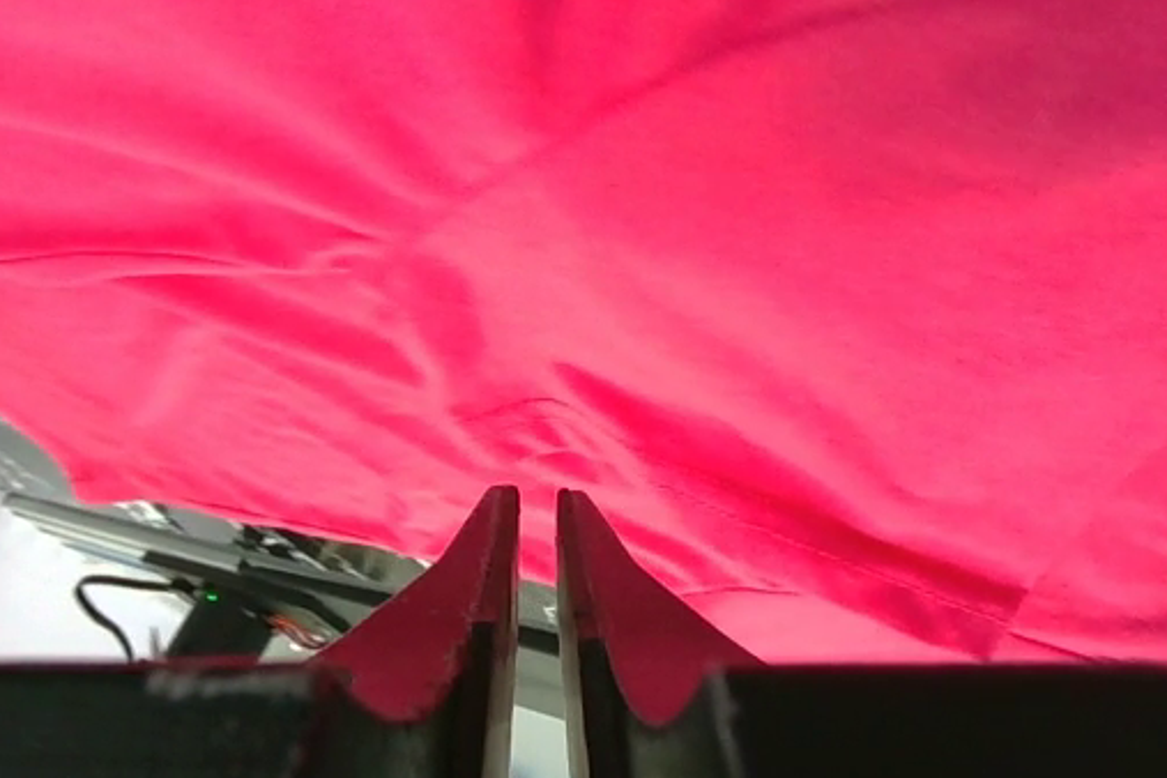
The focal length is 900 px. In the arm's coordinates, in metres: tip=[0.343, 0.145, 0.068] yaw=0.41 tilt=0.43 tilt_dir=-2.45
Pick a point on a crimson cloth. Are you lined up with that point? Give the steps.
Crimson cloth: pixel (783, 189)
Where the gripper would land: (645, 278)
Error right in the image ≈ 0.021 m
Error up in the image ≈ 0.034 m
Image right, in the arm's axes = (cos(yaw), sin(yaw)) = (cos(0.41), sin(0.41)) = (0.917, 0.399)
Image up, in the arm's axes = (-sin(yaw), cos(yaw)) = (-0.399, 0.917)
Move = error right × image right + error up × image up = 0.021 × (0.917, 0.399) + 0.034 × (-0.399, 0.917) = (0.006, 0.040) m
Target = tip + move = (0.343, 0.145) + (0.006, 0.040) = (0.349, 0.185) m
Length of the move = √(0.006² + 0.040²) = 0.040 m
Lined up (within 0.02 m)? 0.040 ≥ 0.02, so no
